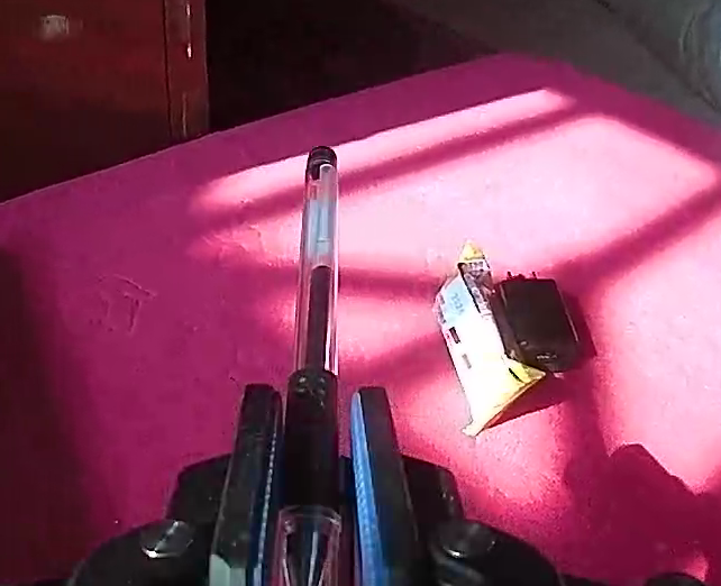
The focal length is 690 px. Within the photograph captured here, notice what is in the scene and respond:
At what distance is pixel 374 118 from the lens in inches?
18.90

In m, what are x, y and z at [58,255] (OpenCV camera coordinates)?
(-0.158, -0.018, 0.338)

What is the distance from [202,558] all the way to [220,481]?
0.018 metres

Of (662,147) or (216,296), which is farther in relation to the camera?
(662,147)

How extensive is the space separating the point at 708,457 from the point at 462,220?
19.2cm

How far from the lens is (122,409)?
0.876 ft

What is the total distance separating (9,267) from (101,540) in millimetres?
173

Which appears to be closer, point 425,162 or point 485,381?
point 485,381

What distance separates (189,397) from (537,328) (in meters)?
0.150

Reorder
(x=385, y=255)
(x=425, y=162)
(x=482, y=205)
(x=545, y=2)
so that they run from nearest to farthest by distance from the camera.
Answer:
1. (x=385, y=255)
2. (x=482, y=205)
3. (x=425, y=162)
4. (x=545, y=2)

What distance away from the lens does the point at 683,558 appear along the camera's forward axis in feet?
0.736

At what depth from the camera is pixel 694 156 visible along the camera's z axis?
466 millimetres

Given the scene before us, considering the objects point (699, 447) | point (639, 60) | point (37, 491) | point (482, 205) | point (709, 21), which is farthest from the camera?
point (639, 60)

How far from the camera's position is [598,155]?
45.7cm

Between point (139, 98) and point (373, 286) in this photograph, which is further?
point (139, 98)

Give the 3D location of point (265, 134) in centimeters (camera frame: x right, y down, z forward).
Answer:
(-6.3, -10.6, 45.1)

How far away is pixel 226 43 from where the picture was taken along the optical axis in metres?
1.281

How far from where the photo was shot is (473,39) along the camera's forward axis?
4.304ft

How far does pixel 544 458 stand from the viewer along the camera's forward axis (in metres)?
0.262

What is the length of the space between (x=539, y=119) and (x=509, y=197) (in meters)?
0.121

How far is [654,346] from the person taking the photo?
1.029 ft

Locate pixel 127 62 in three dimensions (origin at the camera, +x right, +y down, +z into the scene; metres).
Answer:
(-0.140, -0.138, 0.383)
